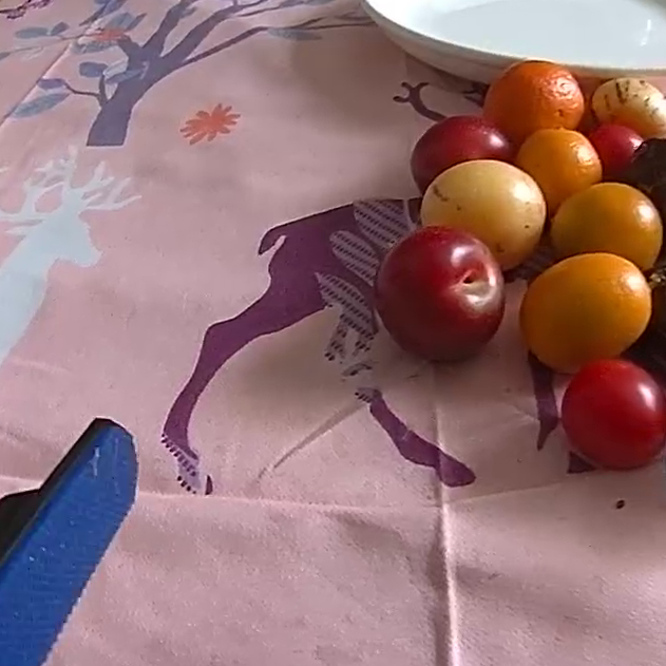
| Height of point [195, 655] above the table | 0 cm |
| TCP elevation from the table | 5 cm |
